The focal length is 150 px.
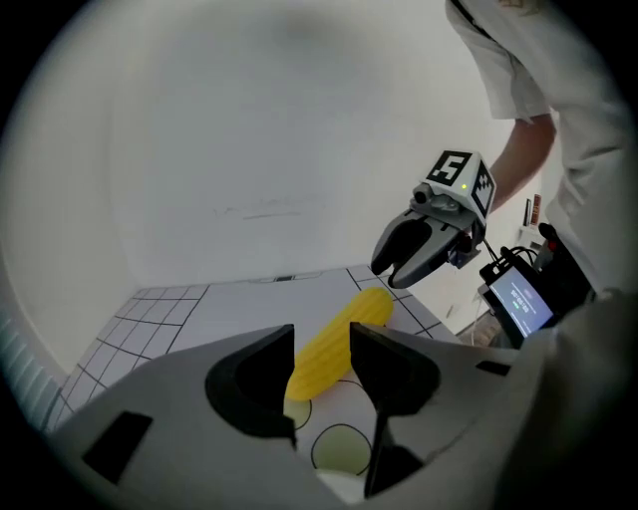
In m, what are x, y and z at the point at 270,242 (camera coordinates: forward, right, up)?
(0.280, -0.095, 0.021)

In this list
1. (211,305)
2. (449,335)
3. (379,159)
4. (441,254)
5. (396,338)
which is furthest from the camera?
(379,159)

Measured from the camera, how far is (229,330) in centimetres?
17.9

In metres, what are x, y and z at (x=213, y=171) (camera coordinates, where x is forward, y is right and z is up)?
(0.215, -0.189, 0.146)

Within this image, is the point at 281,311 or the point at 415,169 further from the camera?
the point at 415,169

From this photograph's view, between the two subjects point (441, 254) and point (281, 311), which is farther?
point (281, 311)

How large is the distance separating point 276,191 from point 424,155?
0.34 metres

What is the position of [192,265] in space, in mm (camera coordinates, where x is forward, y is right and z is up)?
(261, -268, -25)

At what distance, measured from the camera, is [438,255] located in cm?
13.1

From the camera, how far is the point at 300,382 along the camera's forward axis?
0.11m

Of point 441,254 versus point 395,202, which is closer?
point 441,254

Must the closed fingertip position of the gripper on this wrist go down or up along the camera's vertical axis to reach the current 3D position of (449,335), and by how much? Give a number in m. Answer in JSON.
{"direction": "down", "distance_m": 0.058}

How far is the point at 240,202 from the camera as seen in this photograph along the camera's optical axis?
24.4 cm

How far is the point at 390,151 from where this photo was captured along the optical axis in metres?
0.26

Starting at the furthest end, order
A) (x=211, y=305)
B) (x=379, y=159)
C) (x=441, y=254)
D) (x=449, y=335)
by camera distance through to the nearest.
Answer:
1. (x=379, y=159)
2. (x=211, y=305)
3. (x=449, y=335)
4. (x=441, y=254)

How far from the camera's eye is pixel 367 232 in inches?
12.11

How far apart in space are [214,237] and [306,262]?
18.9 cm

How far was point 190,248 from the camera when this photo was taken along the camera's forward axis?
24.9cm

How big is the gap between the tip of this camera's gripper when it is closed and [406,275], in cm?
8.9

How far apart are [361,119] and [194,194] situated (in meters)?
0.34

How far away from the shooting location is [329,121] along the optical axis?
22.2 centimetres

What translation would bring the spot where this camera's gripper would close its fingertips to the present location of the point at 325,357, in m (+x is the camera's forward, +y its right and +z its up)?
(0.014, -0.003, -0.043)

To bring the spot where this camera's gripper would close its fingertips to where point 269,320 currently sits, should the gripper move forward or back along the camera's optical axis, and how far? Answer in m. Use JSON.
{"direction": "forward", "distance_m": 0.090}

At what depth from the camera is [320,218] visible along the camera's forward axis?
282mm

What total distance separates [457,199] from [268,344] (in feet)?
0.71

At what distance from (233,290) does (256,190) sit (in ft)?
0.63

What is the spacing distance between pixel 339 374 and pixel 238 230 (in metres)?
0.27
